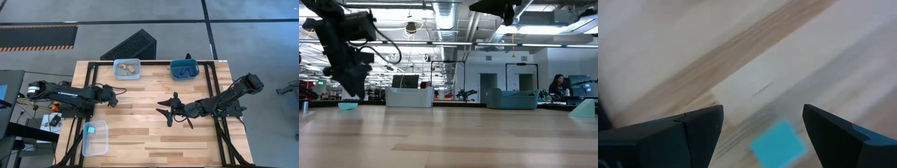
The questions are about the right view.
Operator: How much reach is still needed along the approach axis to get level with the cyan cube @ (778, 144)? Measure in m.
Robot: 0.018 m.
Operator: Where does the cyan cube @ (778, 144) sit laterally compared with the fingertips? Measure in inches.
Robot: 0.7 in right.
